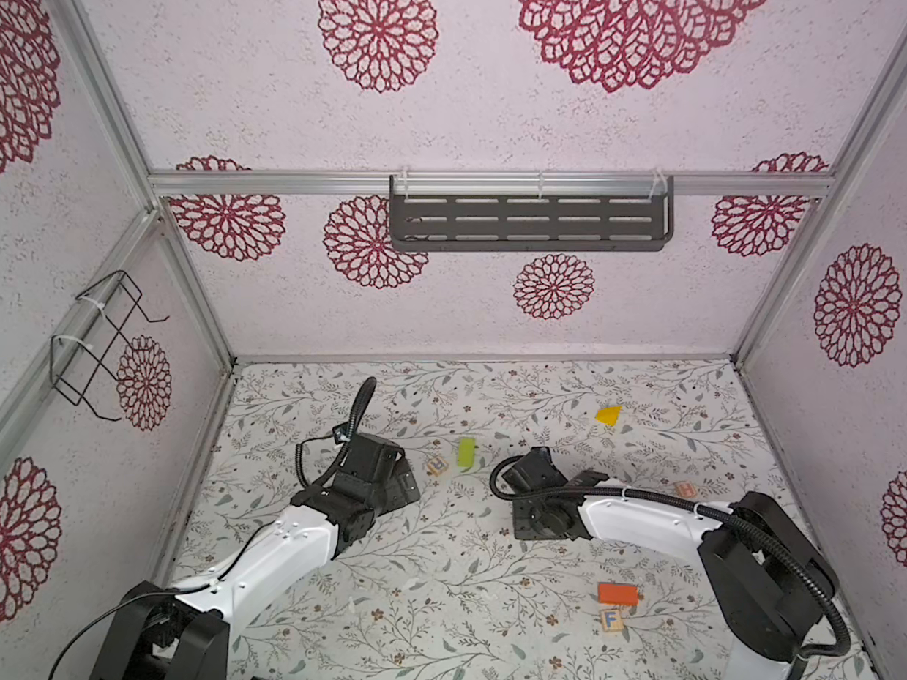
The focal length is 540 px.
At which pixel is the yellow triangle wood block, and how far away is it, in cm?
(611, 416), 112.1 cm
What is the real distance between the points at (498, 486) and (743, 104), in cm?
72.2
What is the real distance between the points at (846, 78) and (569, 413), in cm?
70.3
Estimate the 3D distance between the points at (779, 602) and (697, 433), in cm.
67.8
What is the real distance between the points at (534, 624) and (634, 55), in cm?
88.2
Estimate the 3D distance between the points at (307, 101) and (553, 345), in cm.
70.1
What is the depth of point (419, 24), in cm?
78.4
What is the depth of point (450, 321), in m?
1.217
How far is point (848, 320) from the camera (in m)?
0.957
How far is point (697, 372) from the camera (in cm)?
121.8
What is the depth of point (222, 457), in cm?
108.4
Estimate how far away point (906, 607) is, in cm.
83.2
